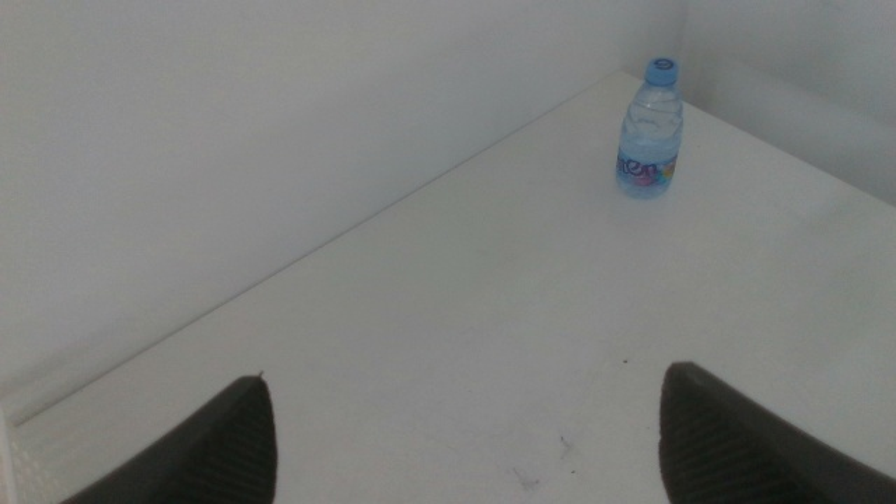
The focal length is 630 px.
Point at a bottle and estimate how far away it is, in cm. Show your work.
Pixel: (654, 119)
Edges: (638, 198), (666, 57)
Span in pixels = sqrt((666 - 638)**2 + (198 - 57)**2) = 144 px
Real span ~ 15.9 cm
Distance = focal length * real span / span in pixels = 630 * 15.9 / 144 = 69.6 cm
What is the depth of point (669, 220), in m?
0.716
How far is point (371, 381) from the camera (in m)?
0.628
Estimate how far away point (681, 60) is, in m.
1.014
